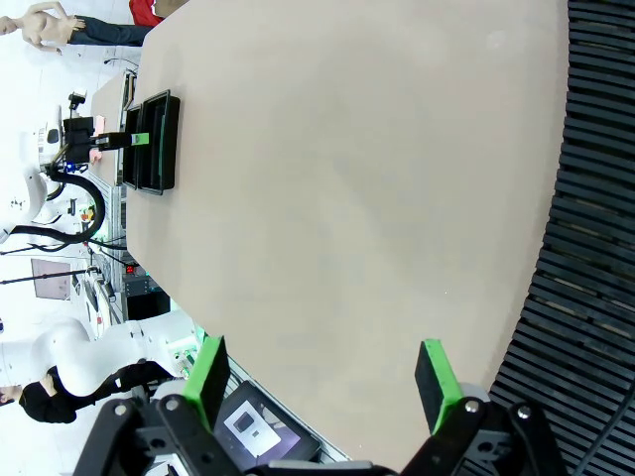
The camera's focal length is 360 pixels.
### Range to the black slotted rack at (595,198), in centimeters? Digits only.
15.3

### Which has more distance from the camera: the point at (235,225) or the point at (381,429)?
point at (235,225)

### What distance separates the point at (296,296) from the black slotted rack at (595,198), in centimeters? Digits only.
30.0

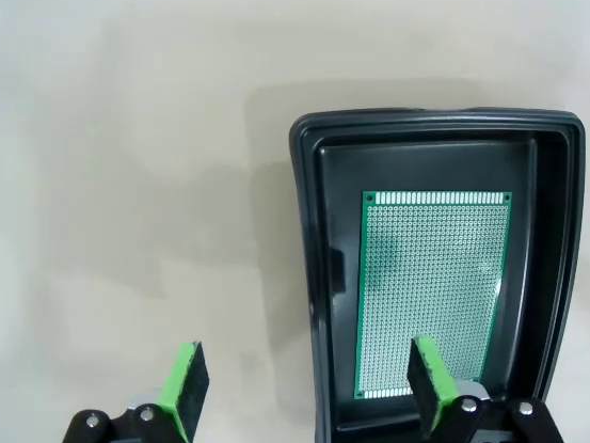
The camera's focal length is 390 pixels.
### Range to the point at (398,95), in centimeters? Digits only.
16.7

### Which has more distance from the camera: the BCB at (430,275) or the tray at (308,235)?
BCB

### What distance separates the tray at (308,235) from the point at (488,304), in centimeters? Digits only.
11.9

